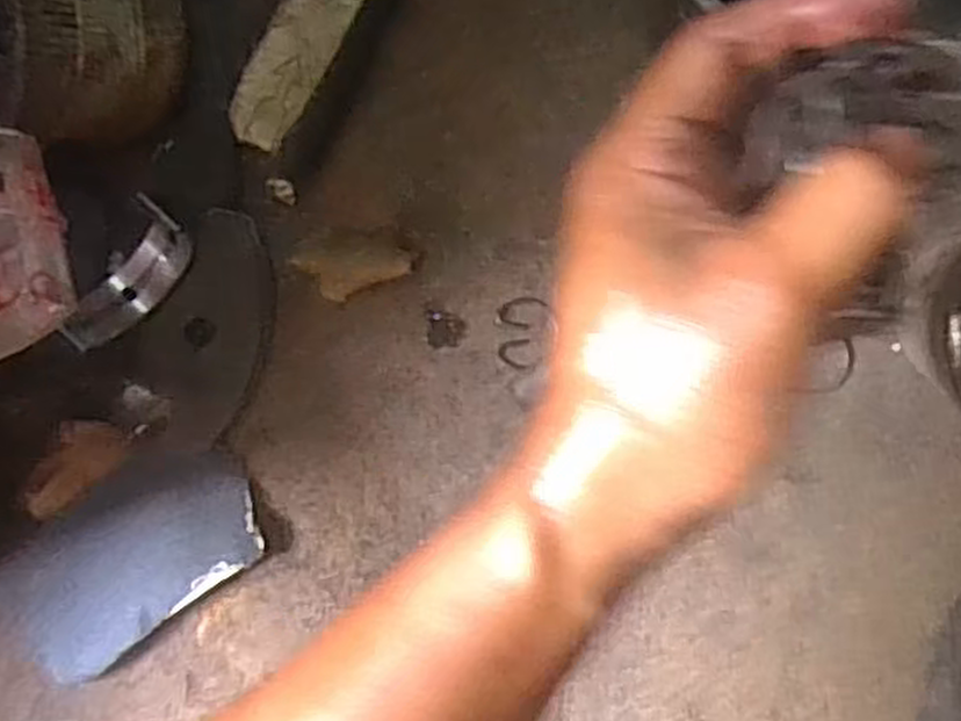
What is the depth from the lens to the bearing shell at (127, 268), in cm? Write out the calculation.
Edge pixels: (161, 207), (83, 353)
Actual span across the view ≈ 7.2 cm
Apparent span = sqrt((161 - 83)^2 + (353 - 207)^2) = 166 px
Focal length ≈ 920 px
Depth = focal length * actual span / apparent span = 920 * 7.2 / 166 = 39.9 cm
